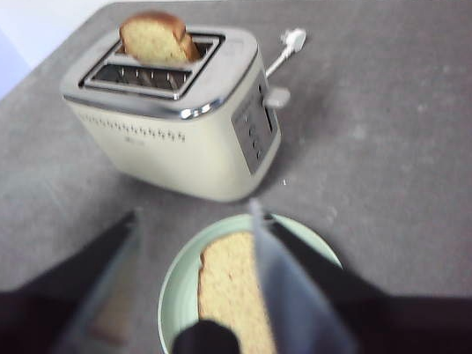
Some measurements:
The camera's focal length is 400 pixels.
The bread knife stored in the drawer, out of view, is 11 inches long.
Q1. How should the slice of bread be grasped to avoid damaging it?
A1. Gently, with light pressure

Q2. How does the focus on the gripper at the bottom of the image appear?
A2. Noticeably blurred

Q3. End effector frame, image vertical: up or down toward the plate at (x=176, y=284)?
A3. down

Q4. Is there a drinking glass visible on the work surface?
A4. No, there is no drinking glass visible on the work surface.

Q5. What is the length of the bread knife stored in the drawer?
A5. 11 inches

